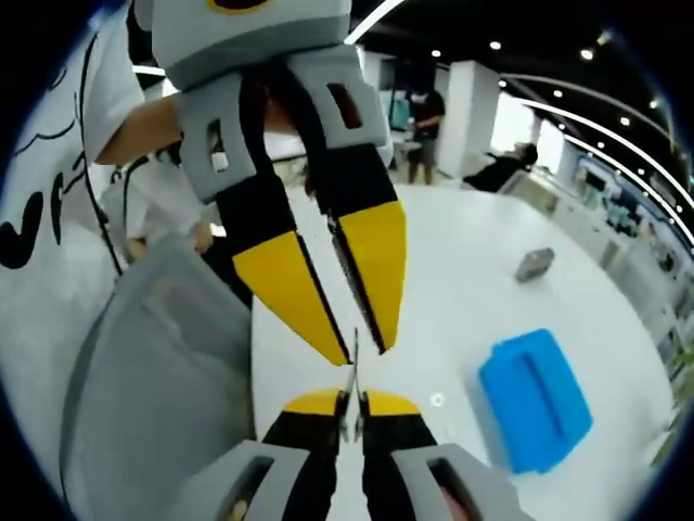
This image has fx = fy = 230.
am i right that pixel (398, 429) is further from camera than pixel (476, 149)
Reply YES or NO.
NO.
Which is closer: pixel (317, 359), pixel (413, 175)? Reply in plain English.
Pixel (317, 359), by the look of it.
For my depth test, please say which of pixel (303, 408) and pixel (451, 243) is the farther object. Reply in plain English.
I'd go with pixel (451, 243).
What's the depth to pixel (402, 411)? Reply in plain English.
I'd say 77 mm.
